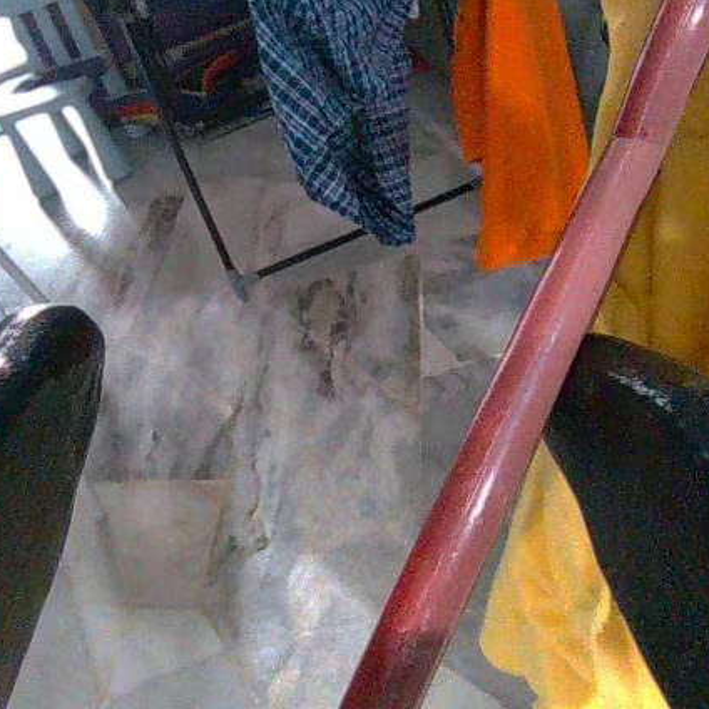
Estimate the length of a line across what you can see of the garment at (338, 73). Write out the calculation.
Real span ~ 16.2 cm
Edges: (262, 71), (406, 75)
Span in pixels = sqrt((406 - 262)**2 + (75 - 71)**2) = 144 px
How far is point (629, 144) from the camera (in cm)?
9.5
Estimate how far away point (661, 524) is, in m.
0.07
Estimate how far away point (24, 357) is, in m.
0.08
